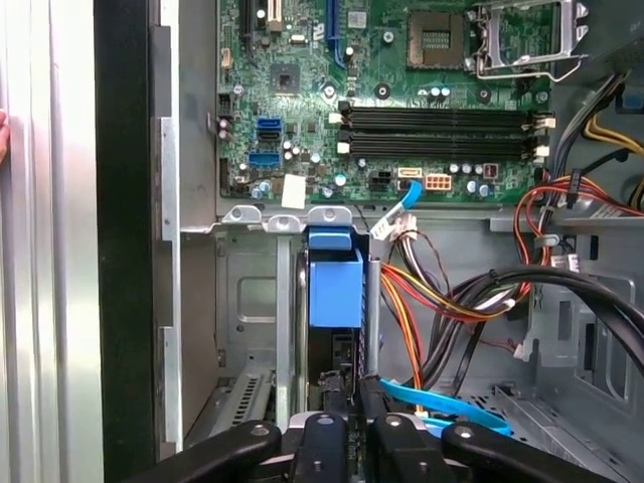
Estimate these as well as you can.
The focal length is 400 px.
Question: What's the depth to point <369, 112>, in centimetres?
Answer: 29.2

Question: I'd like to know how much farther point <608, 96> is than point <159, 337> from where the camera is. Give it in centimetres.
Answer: 13.6

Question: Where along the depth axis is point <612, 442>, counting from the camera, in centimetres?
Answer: 23.6

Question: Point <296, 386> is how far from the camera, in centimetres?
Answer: 16.9

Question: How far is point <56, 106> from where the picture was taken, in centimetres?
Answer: 30.9

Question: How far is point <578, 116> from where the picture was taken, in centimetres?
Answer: 29.4

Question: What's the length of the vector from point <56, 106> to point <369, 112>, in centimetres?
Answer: 24.4

